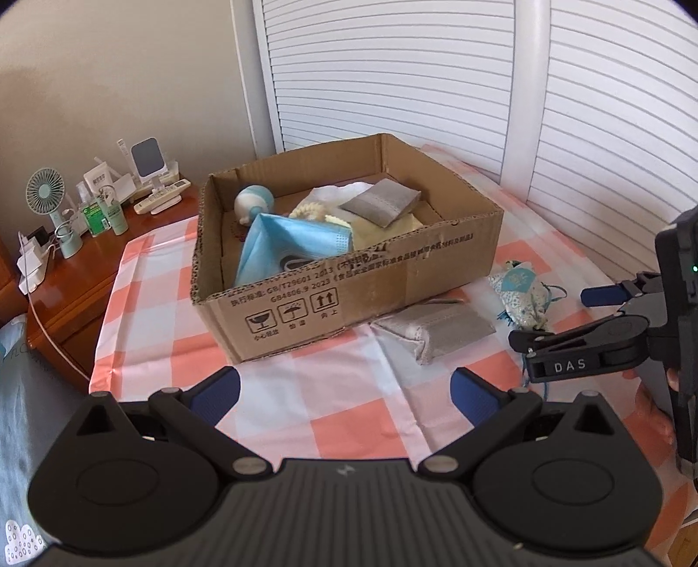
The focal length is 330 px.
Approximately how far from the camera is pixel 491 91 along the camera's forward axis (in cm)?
39.3

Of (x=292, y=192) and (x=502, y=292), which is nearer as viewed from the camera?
(x=502, y=292)

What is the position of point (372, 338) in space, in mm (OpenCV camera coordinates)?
(21, 37, 258)

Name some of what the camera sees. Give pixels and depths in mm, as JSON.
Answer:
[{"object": "blue-patterned drawstring sachet", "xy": [521, 297], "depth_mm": 243}, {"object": "small blue-and-white plush", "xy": [253, 203], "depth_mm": 334}, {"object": "grey fabric pouch", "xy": [432, 332], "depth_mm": 223}, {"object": "wooden nightstand", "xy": [66, 279], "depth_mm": 454}, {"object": "blue face mask", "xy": [292, 249], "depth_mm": 288}, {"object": "cardboard box", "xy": [393, 279], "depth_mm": 242}]

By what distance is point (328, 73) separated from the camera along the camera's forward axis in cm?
62.1

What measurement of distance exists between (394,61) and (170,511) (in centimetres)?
65.0

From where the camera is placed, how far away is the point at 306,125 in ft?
2.589

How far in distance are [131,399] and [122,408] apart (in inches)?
8.03

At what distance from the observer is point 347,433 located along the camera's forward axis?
20.5 centimetres

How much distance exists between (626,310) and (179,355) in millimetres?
358

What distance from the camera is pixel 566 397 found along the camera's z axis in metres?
0.196

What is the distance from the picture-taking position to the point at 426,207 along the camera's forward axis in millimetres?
351

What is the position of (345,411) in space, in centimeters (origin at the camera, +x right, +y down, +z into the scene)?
(0.0, 8.4, 21.7)

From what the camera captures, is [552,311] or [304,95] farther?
[304,95]

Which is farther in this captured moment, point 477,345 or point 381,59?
point 381,59

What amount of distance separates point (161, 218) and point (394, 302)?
52.5 cm

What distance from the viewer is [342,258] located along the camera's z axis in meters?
0.213

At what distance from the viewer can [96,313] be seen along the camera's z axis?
17.65 inches
